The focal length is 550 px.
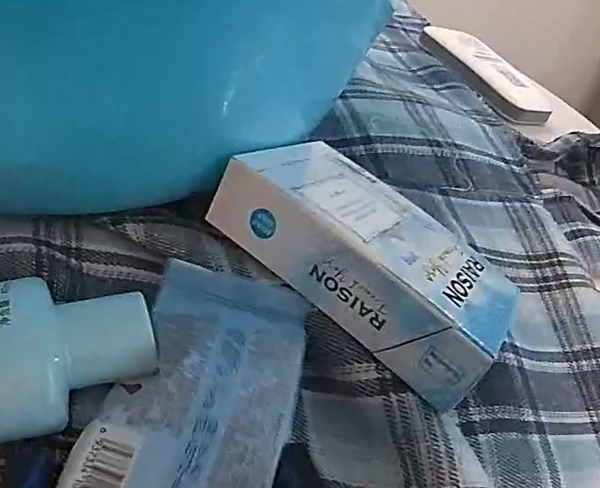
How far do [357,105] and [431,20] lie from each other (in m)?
1.390

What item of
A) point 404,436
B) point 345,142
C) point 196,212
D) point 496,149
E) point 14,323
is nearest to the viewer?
point 14,323

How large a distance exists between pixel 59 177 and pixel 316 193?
7.0cm

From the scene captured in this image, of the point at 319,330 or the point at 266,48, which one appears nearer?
the point at 266,48

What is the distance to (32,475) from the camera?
0.088 m

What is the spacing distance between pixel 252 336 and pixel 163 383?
2.6 cm

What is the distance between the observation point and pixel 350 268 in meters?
0.138

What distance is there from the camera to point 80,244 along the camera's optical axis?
155 mm

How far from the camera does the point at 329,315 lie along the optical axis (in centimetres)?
14.2

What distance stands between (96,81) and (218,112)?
0.113 feet

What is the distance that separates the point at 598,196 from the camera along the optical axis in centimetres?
27.1

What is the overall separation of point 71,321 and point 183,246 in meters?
0.046

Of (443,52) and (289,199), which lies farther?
(443,52)

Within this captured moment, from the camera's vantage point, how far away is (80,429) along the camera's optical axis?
0.112 m

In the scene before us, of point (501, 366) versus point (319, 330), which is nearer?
point (319, 330)

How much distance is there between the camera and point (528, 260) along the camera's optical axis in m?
0.212

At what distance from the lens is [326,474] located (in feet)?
0.433

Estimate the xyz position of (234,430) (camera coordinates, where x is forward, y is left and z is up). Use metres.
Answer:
(0.111, 0.013, -0.040)

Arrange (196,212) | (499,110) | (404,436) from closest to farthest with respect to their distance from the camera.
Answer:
1. (404,436)
2. (196,212)
3. (499,110)

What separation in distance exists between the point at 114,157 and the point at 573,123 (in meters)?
0.346

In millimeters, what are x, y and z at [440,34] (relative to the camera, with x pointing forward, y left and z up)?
(354, -104, 145)

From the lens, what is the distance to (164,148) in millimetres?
137

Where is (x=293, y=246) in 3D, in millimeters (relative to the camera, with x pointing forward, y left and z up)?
(144, 2, -1)
